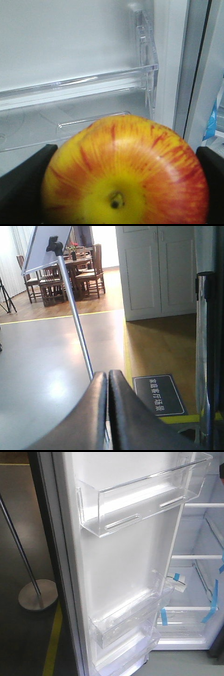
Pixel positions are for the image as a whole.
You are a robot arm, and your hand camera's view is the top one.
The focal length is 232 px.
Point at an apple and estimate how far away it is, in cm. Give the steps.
Pixel: (133, 158)
Edge pixels: (46, 169), (202, 169)
Size in pixels = 202 − 46 = 156 px
Actual size ≈ 6.3 cm
Distance = focal length × actual size ÷ size in pixels = 232 × 6.3 ÷ 156 = 9.4 cm
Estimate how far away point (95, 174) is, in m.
0.100
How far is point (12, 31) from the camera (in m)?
0.223
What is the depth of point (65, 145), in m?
0.102
